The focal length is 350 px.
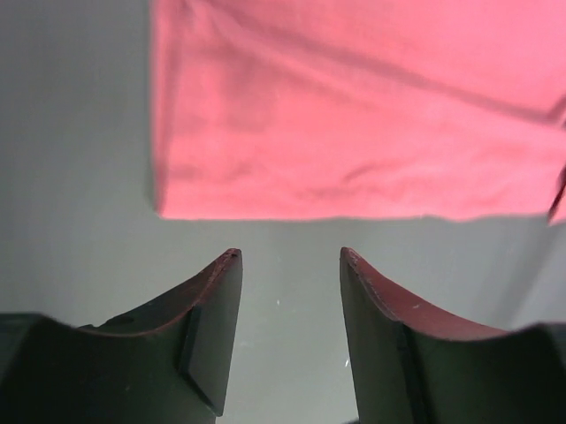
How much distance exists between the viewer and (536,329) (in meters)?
0.034

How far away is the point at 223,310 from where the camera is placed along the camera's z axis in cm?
11.1

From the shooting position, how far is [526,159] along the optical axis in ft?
1.091

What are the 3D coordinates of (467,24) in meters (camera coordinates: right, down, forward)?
(0.127, -0.133, 0.240)

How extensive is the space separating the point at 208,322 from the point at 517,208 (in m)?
0.379

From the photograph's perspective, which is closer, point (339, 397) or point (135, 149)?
point (135, 149)

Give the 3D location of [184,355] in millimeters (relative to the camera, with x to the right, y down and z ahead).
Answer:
(-22, 30, 73)

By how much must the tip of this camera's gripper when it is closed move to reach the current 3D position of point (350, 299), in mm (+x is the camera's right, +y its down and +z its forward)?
(21, 11, -28)

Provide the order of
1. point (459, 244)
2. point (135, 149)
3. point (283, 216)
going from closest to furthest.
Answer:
point (135, 149), point (283, 216), point (459, 244)

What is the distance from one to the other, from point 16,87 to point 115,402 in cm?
17.8

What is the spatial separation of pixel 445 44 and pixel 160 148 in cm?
20.7

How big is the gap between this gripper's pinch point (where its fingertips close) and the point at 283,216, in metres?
0.098

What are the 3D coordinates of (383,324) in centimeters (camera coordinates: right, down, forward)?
(2.2, 2.5, 7.8)

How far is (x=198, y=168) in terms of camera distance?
210 mm

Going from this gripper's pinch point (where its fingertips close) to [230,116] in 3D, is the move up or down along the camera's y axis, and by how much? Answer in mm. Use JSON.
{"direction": "up", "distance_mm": 77}

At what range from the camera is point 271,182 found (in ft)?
0.776

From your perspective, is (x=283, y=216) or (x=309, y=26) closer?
(x=309, y=26)

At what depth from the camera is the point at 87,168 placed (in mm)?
193

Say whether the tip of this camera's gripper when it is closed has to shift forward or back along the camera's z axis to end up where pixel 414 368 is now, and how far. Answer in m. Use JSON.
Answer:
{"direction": "back", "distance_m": 0.091}

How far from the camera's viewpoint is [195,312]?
0.269 feet

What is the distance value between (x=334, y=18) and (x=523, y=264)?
415 mm

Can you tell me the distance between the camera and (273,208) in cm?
24.1

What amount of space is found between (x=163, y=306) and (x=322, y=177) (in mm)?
184

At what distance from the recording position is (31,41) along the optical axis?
160 mm

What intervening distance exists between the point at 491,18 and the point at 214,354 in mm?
287

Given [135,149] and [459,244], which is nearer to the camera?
[135,149]

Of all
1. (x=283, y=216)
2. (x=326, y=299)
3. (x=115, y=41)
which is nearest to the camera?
(x=115, y=41)
